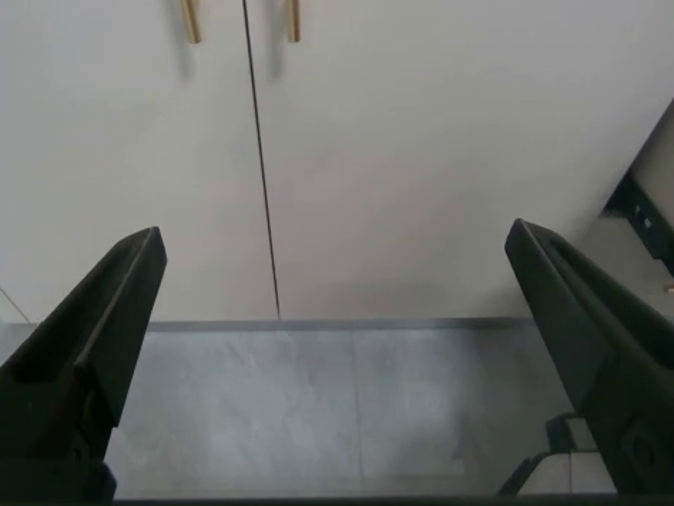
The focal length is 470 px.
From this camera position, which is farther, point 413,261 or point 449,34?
point 413,261

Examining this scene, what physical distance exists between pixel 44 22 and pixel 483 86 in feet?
1.202

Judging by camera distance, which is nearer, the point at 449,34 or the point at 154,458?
the point at 449,34

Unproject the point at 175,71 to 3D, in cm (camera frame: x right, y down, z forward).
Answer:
(-13.7, -15.3, 38.9)

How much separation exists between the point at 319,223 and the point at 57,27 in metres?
0.304

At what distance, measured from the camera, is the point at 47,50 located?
36.6 centimetres

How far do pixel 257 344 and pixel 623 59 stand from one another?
600 mm

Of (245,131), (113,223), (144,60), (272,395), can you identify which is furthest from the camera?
(272,395)

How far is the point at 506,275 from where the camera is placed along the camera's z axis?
0.641 m

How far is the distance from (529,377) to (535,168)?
0.398 meters

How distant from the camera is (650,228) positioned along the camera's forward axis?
20.70 inches

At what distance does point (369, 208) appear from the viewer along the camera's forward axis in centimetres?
52.5

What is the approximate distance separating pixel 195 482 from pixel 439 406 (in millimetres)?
371

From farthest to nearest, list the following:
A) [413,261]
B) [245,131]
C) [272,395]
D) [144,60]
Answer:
1. [272,395]
2. [413,261]
3. [245,131]
4. [144,60]

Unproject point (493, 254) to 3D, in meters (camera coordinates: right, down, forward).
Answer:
(0.193, 0.002, 0.600)

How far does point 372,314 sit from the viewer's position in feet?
2.224

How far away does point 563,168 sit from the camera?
506 millimetres

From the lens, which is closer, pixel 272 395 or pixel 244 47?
pixel 244 47

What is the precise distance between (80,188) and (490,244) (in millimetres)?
471

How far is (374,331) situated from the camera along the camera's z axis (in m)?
0.797

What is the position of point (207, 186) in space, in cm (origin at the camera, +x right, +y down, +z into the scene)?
(-13.6, -7.0, 48.2)

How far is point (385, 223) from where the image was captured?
54.2 centimetres

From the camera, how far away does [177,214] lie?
508 mm
